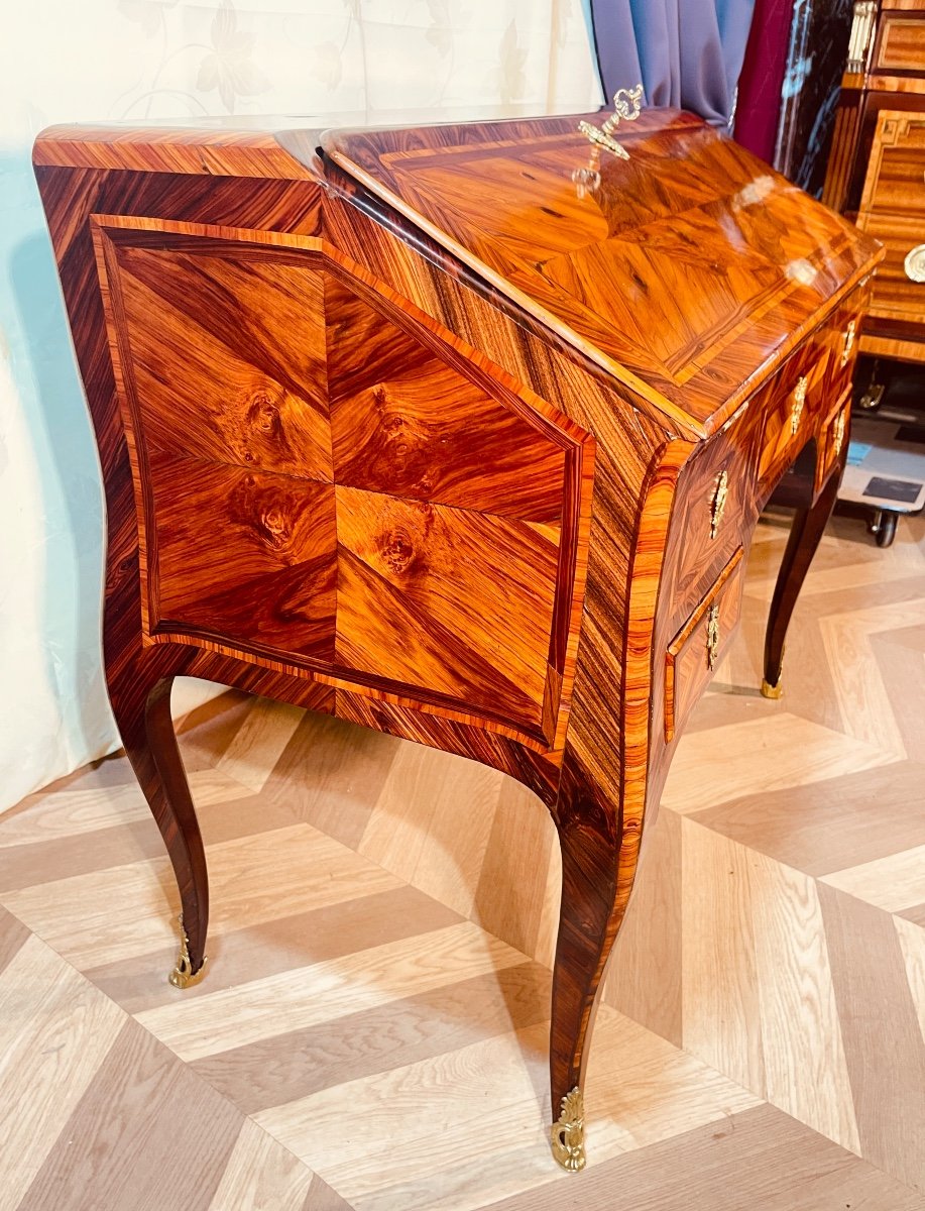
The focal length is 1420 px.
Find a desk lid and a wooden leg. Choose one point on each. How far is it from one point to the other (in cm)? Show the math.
Desk lid: pixel (626, 244), depth: about 150.0 cm
Wooden leg: pixel (582, 943), depth: about 143.8 cm
Offset in the image plane: about 72.5 cm
Depth offset = 150.0 - 143.8 = 6.2 cm
Distance = sqrt(offset in the image plane^2 + depth offset^2) = sqrt(72.5^2 + 6.2^2) = 72.8 cm
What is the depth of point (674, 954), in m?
1.889
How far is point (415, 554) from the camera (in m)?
1.354
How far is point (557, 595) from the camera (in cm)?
130.1
